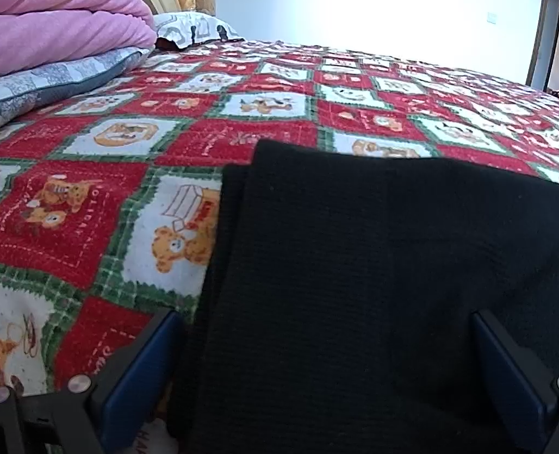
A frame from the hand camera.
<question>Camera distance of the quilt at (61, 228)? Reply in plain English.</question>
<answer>Relative to the camera, the quilt at (61, 228) sits at a depth of 14.1 centimeters.</answer>
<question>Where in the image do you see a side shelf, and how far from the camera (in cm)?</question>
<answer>I can't answer that: there isn't a side shelf in the photo.</answer>
